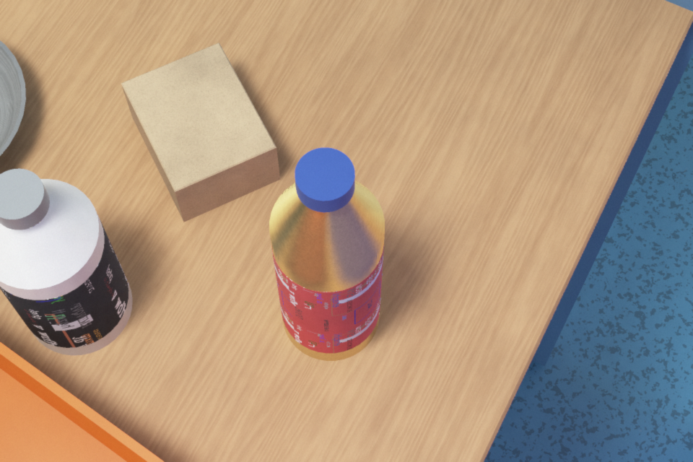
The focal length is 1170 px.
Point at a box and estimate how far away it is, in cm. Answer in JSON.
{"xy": [202, 131], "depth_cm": 76.3}
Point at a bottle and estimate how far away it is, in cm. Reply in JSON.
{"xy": [60, 265], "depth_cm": 64.3}
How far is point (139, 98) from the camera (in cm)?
77.4
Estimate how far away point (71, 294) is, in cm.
66.6
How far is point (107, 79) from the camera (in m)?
0.835
